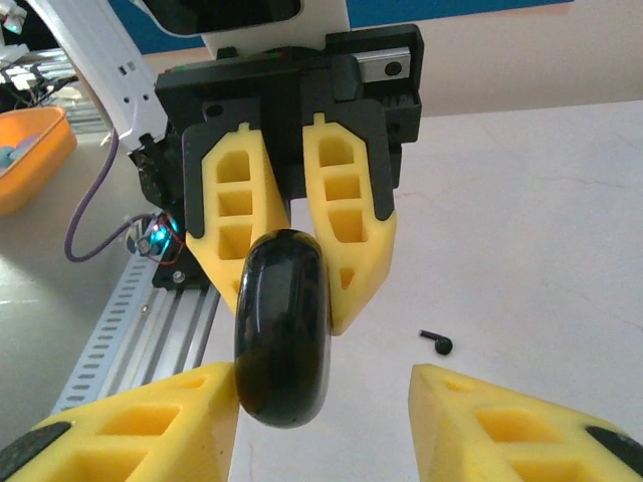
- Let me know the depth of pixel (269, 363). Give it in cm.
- Approximately 8.0 cm.
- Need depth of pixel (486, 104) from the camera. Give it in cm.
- Approximately 69.9 cm.
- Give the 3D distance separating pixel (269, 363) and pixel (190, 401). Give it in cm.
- Approximately 1.7 cm.
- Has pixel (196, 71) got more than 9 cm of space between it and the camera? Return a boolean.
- True
